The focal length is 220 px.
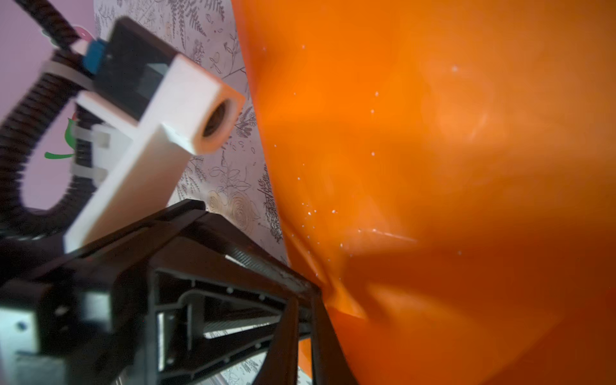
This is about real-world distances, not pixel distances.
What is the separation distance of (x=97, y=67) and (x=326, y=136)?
3.58 inches

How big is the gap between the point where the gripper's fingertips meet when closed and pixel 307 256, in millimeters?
35

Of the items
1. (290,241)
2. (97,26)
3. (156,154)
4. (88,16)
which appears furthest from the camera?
(88,16)

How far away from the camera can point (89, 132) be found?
0.311 ft

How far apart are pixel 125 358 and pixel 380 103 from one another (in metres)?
0.14

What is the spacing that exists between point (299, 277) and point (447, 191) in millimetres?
81

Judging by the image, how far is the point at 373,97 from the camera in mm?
73

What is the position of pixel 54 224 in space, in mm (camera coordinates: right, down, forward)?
(-111, 15, 96)

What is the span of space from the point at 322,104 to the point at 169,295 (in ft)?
0.30

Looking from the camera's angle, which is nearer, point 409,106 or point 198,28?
point 409,106

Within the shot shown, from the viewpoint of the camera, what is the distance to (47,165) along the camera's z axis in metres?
0.47

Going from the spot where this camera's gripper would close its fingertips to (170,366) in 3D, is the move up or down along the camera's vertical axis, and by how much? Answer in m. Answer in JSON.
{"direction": "down", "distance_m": 0.022}

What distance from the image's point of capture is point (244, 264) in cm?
11.7

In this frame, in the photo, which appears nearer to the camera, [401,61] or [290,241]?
[401,61]

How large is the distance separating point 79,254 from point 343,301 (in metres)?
0.12

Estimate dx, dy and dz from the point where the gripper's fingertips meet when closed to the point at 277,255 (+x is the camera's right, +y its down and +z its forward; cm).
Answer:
(-1.8, -0.4, 6.2)

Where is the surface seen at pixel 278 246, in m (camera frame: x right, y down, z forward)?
(-0.019, 0.040, 0.156)

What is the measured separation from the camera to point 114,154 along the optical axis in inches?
3.80

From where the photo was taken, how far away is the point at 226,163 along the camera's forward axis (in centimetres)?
18.8

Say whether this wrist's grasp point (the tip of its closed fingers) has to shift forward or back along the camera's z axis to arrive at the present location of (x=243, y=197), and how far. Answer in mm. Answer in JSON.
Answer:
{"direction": "forward", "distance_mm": 82}

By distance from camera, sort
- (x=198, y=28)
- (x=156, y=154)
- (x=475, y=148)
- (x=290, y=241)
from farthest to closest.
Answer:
(x=198, y=28)
(x=290, y=241)
(x=156, y=154)
(x=475, y=148)

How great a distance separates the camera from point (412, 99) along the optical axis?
6.7 centimetres

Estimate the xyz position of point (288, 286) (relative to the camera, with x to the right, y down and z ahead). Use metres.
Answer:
(-0.008, 0.049, 0.115)

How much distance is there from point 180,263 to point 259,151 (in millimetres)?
91

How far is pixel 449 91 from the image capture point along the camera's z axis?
6.2cm

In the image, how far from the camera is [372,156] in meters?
0.08

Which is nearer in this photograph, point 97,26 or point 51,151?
point 97,26
